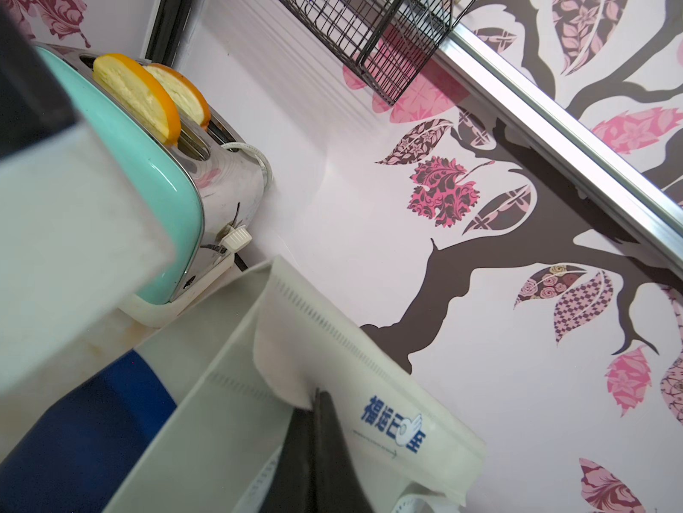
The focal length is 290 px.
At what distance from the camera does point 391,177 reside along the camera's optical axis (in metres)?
0.403

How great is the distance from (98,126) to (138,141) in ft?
0.120

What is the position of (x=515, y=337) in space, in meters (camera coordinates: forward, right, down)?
(0.401, 0.222, 0.096)

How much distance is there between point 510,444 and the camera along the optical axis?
1.450 feet

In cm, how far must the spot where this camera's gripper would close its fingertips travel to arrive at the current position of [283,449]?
2.6

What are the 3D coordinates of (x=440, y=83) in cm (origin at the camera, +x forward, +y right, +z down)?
(35.2, 11.6, -19.3)

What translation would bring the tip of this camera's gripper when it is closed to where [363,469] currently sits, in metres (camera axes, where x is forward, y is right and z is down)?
(0.021, 0.018, 0.031)

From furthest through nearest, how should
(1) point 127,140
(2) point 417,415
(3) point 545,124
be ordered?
(3) point 545,124
(1) point 127,140
(2) point 417,415

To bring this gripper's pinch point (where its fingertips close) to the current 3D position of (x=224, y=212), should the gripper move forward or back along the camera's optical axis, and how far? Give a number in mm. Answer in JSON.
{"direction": "forward", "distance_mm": 210}

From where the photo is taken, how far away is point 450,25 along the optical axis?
0.296 metres

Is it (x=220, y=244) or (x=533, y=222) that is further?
(x=533, y=222)

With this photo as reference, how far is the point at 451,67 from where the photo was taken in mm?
321

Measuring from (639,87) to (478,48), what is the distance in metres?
0.148

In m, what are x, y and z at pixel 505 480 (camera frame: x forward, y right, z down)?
(0.457, 0.234, 0.302)

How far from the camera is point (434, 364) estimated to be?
1.485ft

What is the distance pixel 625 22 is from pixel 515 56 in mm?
83

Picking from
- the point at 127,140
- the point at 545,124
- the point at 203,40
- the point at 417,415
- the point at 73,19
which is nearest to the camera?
the point at 417,415

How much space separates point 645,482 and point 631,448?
0.043m

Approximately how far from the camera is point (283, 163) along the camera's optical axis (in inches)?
18.00

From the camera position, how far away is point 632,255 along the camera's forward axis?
336mm

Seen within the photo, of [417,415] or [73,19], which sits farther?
[73,19]

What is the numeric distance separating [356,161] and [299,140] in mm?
98

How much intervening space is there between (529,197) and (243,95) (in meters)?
0.429

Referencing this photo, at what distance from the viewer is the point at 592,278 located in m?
0.355

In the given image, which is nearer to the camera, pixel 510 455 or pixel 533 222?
pixel 533 222

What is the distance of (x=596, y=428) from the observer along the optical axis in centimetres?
39.6

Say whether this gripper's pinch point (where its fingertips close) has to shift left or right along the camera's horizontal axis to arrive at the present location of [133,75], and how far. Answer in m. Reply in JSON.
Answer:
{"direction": "left", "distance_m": 0.181}
